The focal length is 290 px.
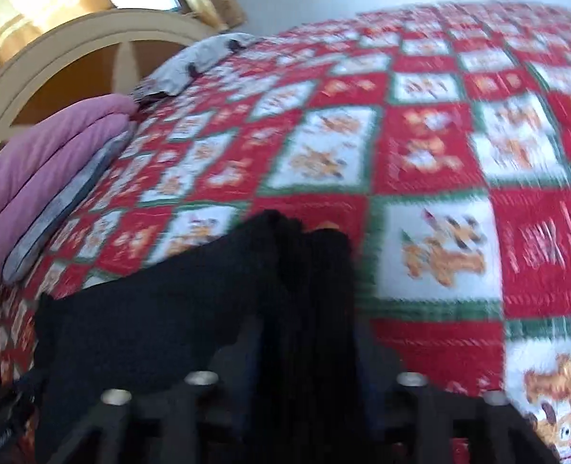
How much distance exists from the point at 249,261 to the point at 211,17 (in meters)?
1.70

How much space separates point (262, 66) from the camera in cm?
61.7

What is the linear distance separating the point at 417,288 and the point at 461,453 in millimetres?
87

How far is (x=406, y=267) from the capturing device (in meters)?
0.15

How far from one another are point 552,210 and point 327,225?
0.15 m

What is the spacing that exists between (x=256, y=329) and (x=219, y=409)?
0.04 m

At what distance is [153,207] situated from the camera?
12.35 inches

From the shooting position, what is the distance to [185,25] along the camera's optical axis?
116.0 centimetres

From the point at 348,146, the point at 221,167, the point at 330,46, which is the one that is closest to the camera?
the point at 348,146

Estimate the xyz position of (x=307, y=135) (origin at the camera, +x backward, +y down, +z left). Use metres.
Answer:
(-0.286, -0.098, -0.022)

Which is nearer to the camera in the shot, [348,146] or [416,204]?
[416,204]

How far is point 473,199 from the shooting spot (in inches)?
6.41

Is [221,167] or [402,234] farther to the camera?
[221,167]

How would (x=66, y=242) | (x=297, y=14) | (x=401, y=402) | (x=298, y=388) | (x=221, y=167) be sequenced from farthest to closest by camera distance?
(x=297, y=14)
(x=66, y=242)
(x=221, y=167)
(x=298, y=388)
(x=401, y=402)

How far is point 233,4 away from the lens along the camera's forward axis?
4.207 ft

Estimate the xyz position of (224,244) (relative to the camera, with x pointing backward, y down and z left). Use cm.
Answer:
(-14.2, 0.6, 3.0)

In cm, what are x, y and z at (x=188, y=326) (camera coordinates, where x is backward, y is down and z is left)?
(-12.5, 4.3, 4.5)

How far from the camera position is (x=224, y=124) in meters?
0.41

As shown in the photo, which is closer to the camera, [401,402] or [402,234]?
[401,402]

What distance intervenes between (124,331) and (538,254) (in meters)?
0.24

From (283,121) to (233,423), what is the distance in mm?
323

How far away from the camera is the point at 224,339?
11.5 cm

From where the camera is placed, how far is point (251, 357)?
83mm
